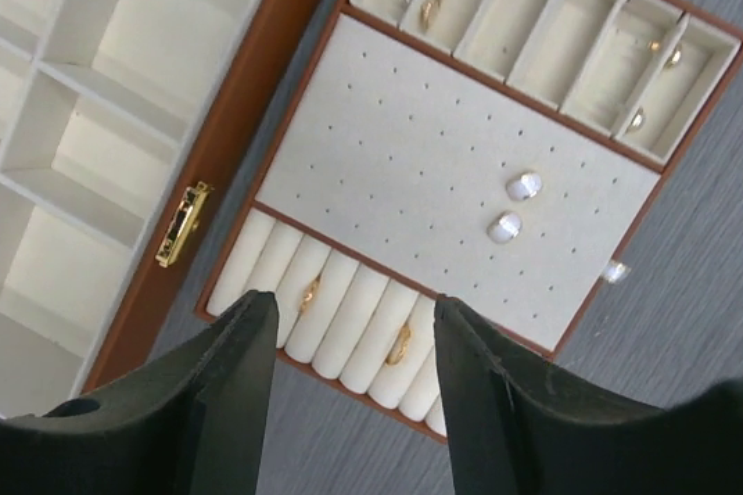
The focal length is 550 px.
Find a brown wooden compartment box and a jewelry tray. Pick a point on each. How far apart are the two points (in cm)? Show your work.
Brown wooden compartment box: at (485, 54), depth ≈ 23.8 cm
Jewelry tray: at (94, 32), depth ≈ 24.5 cm
Gap in the image plane ≈ 17.6 cm
Depth gap = 24.5 − 23.8 = 0.7 cm
Total distance = √(gap in the image plane² + depth gap²) = √(17.6² + 0.7²) = 17.6 cm
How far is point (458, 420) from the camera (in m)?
0.11
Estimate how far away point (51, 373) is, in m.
0.26
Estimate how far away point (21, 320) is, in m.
0.28
